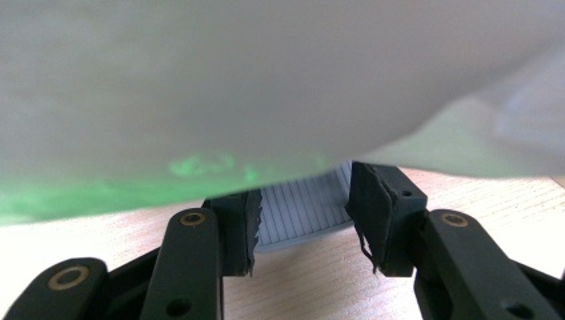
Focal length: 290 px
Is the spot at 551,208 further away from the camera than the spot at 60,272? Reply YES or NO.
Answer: YES
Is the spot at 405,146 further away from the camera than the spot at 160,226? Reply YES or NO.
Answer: YES
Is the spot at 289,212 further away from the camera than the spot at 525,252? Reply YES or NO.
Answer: NO
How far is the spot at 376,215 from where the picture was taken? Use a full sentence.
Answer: From the lens, the spot at 376,215 is about 7.9 centimetres away.
